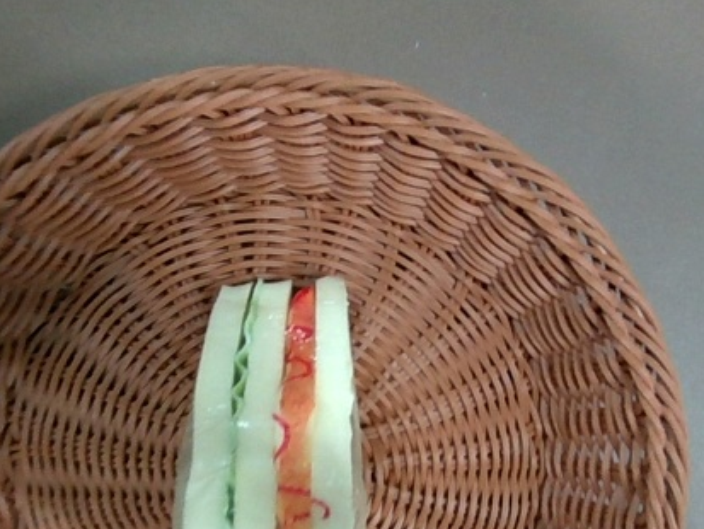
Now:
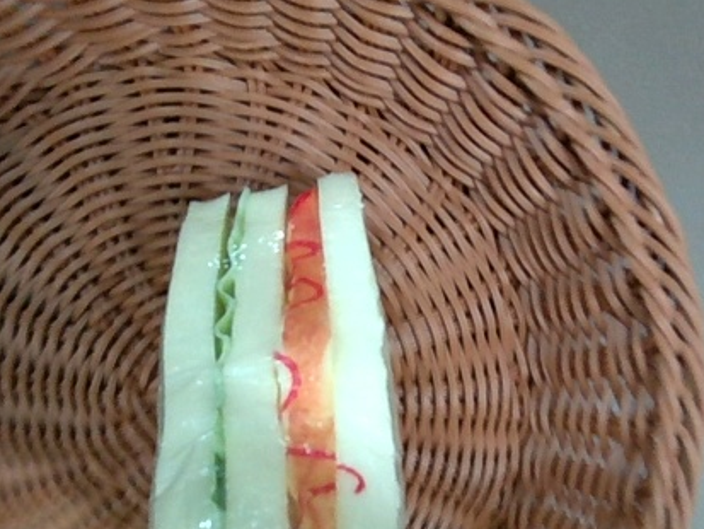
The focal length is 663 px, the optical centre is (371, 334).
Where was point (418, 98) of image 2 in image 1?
[444, 220]
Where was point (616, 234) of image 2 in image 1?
[606, 326]
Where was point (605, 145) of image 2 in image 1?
[596, 260]
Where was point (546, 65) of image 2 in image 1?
[546, 203]
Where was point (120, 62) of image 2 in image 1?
[204, 200]
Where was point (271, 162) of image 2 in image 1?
[329, 273]
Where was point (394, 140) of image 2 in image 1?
[425, 249]
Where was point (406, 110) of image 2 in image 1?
[435, 227]
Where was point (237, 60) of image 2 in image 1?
[298, 194]
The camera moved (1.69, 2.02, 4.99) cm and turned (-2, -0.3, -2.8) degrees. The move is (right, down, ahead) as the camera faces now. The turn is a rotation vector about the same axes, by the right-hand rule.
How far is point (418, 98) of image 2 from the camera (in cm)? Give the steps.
In image 1: (444, 220)
Lens distortion: small
With the camera's turn undone = (444, 220) rotated by (2, 0.3, 2.8) degrees = (454, 200)
Disparity in y = 200 − 98 = 102 px
Pixels from centre = 200 − 334 = -134 px
Depth = (focal length × move down − pixels from centre × move ahead) ÷ disparity = (663 × 2.02 − (-134) × 4.99) ÷ 102 = (1339.26 − (-668.66)) ÷ 102 = 2007.92 ÷ 102 = 19.7 cm
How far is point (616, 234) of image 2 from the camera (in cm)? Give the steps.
In image 1: (606, 326)
Lens distortion: small
With the camera's turn undone = (606, 326) rotated by (2, 0.3, 2.8) degrees = (611, 314)
Disparity in y = 314 − 234 = 80 px
Pixels from centre = 314 − 334 = -20 px
Depth = (focal length × move down − pixels from centre × move ahead) ÷ disparity = (663 × 2.02 − (-20) × 4.99) ÷ 80 = (1339.26 − (-99.8)) ÷ 80 = 1439.06 ÷ 80 = 18.0 cm
